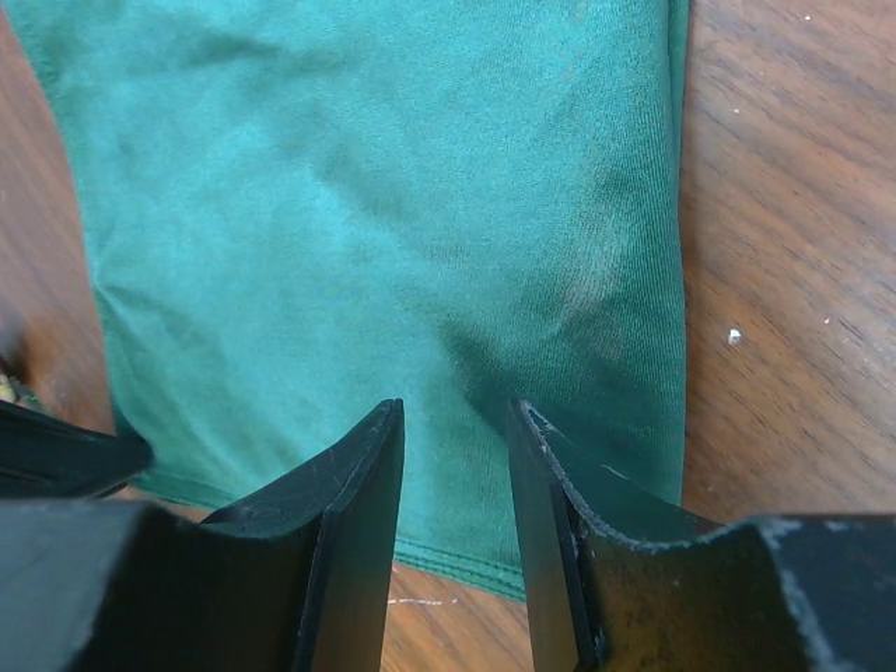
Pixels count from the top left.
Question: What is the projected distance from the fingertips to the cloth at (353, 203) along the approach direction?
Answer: Estimated 66 mm.

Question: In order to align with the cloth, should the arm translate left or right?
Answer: Confirmed: left.

